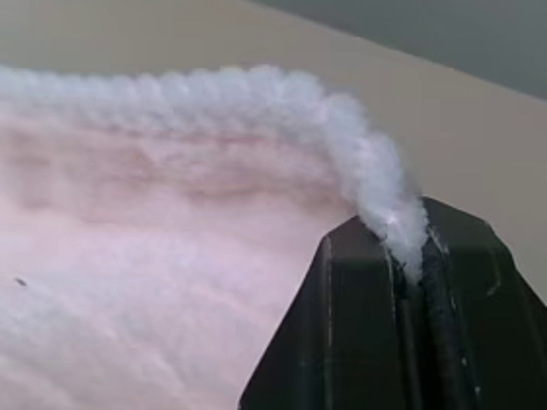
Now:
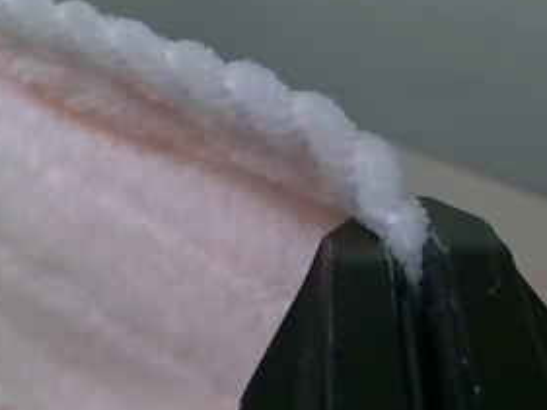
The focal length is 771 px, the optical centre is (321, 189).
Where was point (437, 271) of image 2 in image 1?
on the gripper
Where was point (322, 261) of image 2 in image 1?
on the gripper
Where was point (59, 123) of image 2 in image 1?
hidden
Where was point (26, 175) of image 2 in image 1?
hidden
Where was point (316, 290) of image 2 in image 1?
on the gripper
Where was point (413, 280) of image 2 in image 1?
on the gripper
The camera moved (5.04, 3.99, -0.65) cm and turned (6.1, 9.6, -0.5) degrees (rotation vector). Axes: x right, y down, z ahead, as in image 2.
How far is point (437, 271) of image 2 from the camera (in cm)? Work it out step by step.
In image 1: it moves with the camera, so can't triangulate
Depth: about 7.6 cm
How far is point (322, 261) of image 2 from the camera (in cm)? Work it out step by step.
In image 1: it moves with the camera, so can't triangulate
Depth: about 8.0 cm
